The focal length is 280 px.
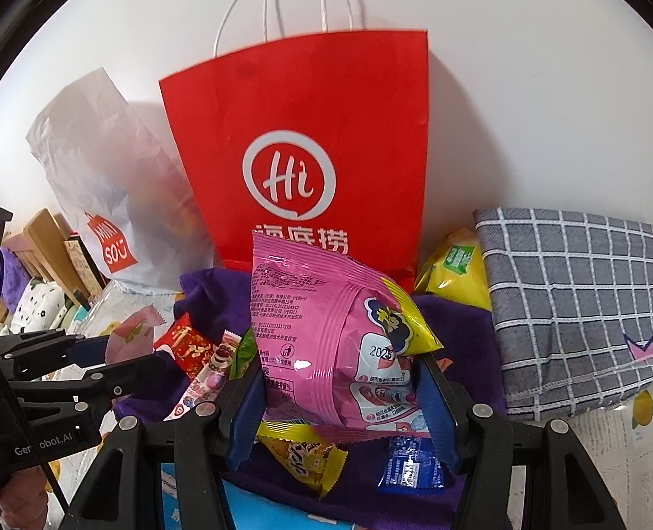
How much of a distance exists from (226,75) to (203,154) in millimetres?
79

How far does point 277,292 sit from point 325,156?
131 mm

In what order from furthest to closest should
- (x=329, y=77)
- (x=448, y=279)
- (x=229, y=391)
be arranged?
(x=448, y=279) > (x=329, y=77) > (x=229, y=391)

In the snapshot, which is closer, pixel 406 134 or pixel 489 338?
pixel 406 134

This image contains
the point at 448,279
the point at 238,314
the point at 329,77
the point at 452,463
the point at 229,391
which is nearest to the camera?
the point at 452,463

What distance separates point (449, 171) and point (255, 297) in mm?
275

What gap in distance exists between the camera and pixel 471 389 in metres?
0.198

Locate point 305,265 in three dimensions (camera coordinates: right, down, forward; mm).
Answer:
(-9, 0, 125)

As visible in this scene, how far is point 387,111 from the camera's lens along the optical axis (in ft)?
0.557

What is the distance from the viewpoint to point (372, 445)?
7.49 inches

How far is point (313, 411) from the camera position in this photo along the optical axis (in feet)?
0.294

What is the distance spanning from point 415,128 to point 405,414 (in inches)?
7.00

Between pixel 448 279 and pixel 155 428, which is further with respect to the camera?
pixel 448 279

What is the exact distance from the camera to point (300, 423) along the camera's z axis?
10.5 cm

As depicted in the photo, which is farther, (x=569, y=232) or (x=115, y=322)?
(x=115, y=322)

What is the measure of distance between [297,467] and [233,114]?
10.60 inches

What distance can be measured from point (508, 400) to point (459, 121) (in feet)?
0.927

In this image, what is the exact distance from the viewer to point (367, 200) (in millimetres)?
221

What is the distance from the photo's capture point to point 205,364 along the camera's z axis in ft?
0.827

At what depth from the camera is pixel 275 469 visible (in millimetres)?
176

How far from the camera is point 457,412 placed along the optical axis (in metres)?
0.065

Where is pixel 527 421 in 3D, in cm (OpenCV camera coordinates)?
(17.1, 13.2, 16.3)

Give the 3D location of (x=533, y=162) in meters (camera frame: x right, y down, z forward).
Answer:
(0.240, -0.128, 0.246)
